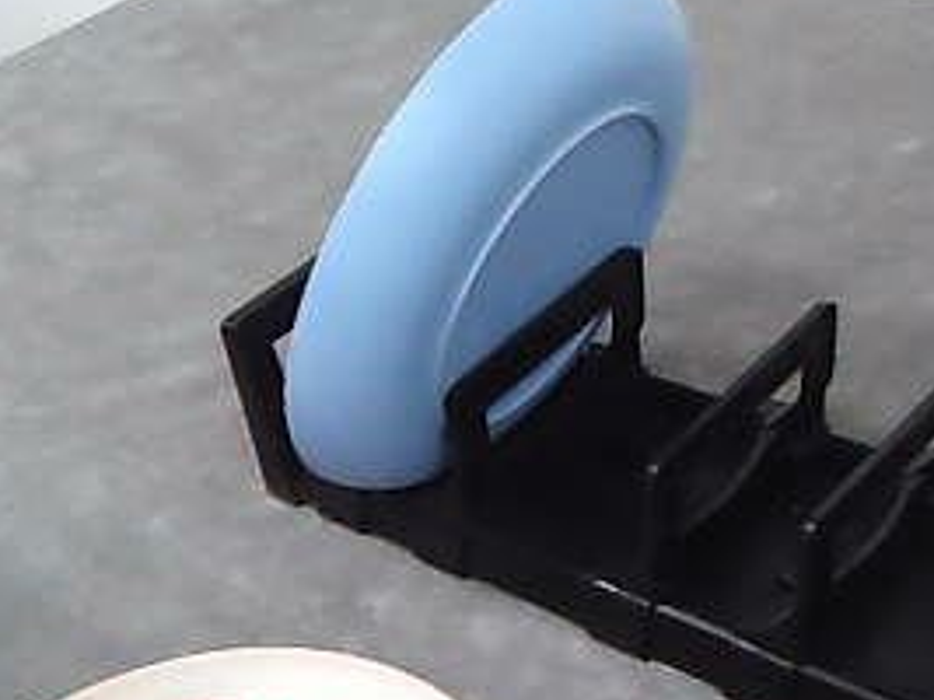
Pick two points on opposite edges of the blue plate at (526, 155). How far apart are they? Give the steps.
Actual size ≈ 18.0 cm
Edge pixels: (291, 426), (673, 4)
Size in pixels = √((673 − 291)² + (426 − 4)²) = 569 px
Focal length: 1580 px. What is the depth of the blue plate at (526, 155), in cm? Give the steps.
Depth = focal length × actual size ÷ size in pixels = 1580 × 18.0 ÷ 569 = 50.0 cm
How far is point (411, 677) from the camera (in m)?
0.491
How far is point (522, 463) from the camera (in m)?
0.569
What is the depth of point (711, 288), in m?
0.674
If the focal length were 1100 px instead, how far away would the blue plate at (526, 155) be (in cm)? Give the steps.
Depth = focal length × actual size ÷ size in pixels = 1100 × 18.0 ÷ 569 = 34.8 cm
